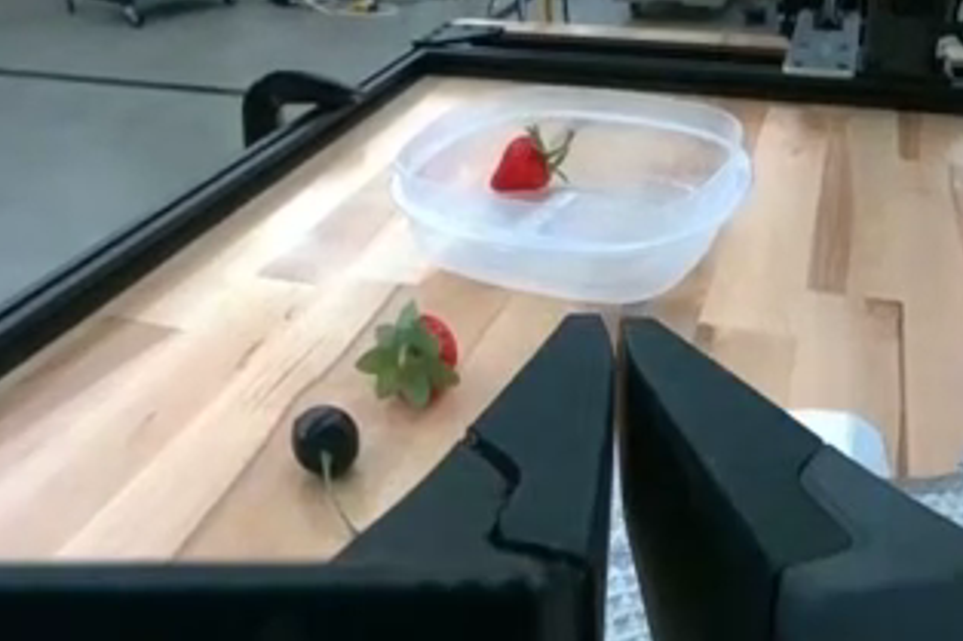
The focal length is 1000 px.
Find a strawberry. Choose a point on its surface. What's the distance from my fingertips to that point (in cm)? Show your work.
Where the fingertips would meet: at (613, 358), depth ≈ 11.0 cm
Strawberry: at (412, 357), depth ≈ 39.6 cm
Forward = object depth - fingertip depth = 39.6 - 11.0 = 28.6 cm
Right of the fingertips ≈ -5.3 cm
Down from the fingertips ≈ 5.0 cm
Straight-line distance = √(forward² + right² + down²) = √(28.6² + (-5.3)² + 5.0²) = 29.5 cm
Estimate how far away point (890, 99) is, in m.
0.704
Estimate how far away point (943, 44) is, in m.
0.719
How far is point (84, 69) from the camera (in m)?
3.332
